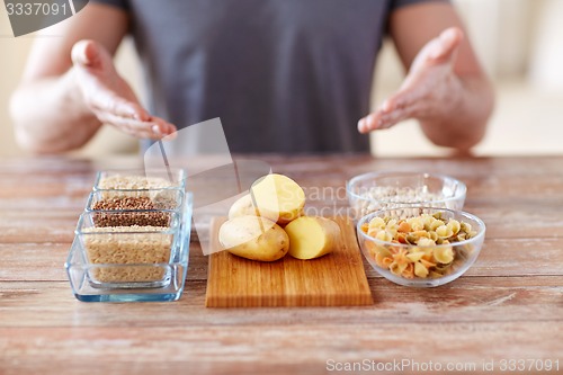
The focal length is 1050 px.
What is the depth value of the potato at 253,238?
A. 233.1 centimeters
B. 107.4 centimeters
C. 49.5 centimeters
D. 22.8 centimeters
B.
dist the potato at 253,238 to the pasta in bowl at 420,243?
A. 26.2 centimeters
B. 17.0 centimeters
B.
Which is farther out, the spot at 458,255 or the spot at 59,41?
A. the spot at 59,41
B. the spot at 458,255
A.
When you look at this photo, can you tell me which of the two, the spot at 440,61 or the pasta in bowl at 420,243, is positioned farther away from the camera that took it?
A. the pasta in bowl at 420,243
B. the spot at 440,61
B.
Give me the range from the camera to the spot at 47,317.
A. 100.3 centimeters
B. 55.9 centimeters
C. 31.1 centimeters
A.
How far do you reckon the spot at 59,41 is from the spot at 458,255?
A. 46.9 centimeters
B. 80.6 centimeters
B.
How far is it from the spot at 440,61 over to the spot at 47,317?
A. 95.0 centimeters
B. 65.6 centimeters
B.
